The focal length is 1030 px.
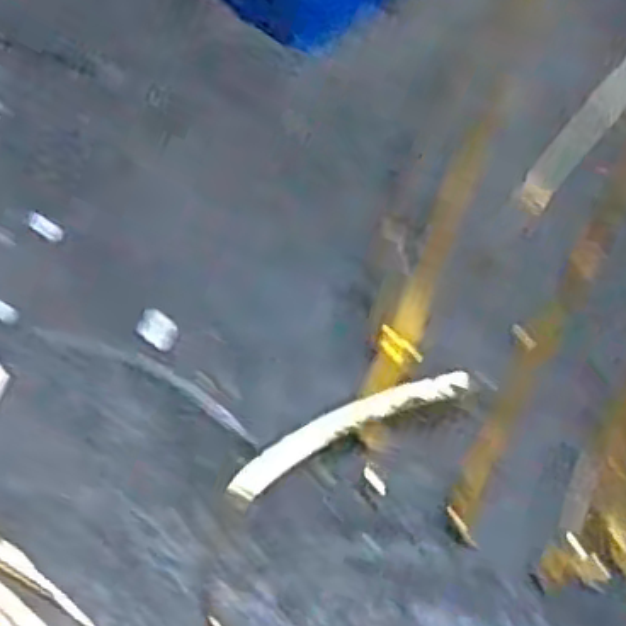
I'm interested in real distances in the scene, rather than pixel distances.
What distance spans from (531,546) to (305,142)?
29.4 centimetres

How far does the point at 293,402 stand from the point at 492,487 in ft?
0.412

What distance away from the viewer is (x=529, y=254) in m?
0.655

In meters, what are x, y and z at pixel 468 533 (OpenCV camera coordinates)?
(0.089, 0.126, 0.588)

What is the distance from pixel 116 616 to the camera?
1.802ft

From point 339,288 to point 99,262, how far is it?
0.498 ft

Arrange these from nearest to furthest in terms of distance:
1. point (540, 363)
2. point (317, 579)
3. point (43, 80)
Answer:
1. point (317, 579)
2. point (540, 363)
3. point (43, 80)

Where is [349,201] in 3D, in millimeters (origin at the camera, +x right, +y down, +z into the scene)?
(23, -72, 670)

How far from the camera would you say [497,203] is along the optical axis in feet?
2.202

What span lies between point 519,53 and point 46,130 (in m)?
0.322

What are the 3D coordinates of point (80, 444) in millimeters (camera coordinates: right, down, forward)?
(-132, 75, 576)

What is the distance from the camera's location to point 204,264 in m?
0.651

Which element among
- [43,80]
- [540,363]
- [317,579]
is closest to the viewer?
[317,579]

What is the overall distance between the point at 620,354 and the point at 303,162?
23.3 centimetres

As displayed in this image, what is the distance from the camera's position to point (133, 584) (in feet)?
1.824

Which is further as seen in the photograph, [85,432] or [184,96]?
[184,96]

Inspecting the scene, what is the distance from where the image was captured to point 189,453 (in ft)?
1.896

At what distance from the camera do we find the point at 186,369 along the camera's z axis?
0.608 metres

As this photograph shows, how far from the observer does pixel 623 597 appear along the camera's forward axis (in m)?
0.584

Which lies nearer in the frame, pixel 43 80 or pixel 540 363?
pixel 540 363

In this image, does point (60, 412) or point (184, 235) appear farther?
point (184, 235)

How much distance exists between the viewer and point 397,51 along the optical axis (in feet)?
2.292

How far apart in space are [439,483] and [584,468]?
0.287 ft
